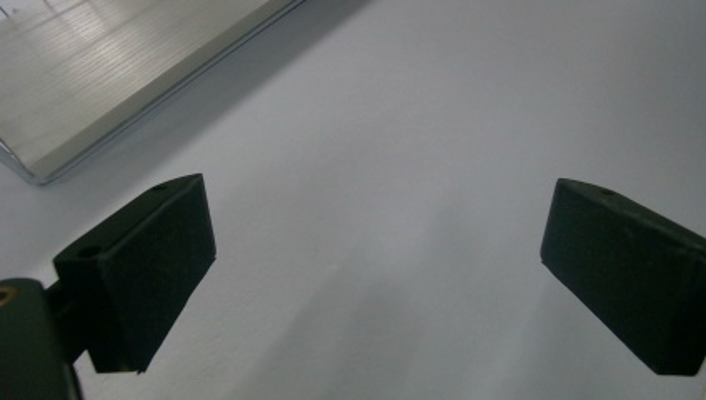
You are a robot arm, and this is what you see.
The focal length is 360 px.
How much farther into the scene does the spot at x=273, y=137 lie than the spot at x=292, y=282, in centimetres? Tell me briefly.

4.2 centimetres more distance.

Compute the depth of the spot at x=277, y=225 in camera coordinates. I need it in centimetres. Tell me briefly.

Around 16.0 centimetres.

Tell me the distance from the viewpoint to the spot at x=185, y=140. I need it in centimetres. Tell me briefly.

19.2 centimetres from the camera.

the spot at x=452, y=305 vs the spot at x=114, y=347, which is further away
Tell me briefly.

The farther one is the spot at x=452, y=305.

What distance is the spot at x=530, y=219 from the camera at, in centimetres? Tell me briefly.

Around 15.2 centimetres.

